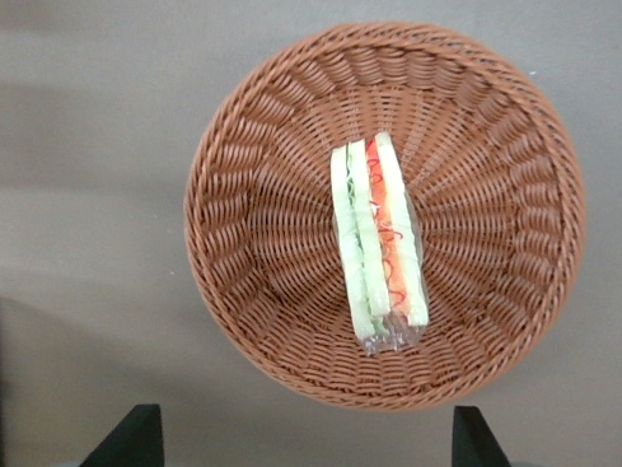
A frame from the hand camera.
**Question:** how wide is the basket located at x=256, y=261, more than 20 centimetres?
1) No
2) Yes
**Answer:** 2

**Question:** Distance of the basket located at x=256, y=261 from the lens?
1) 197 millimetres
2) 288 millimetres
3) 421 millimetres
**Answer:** 3

